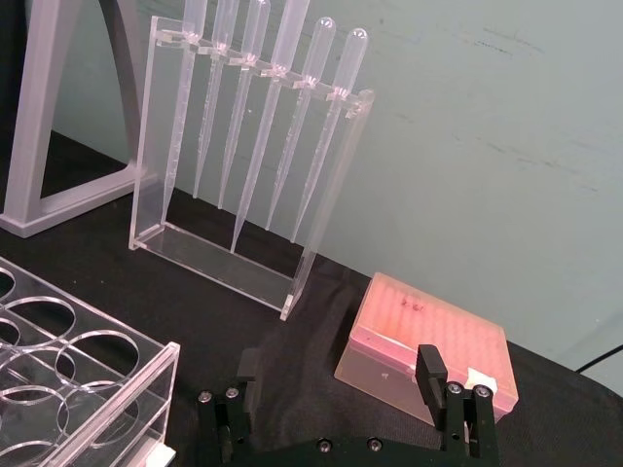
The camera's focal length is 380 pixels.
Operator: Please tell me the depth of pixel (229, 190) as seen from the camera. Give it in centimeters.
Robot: About 78.5cm
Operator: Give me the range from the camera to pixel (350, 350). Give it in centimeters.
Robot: About 27.0cm
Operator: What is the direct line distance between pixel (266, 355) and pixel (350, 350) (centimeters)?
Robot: About 6.4cm
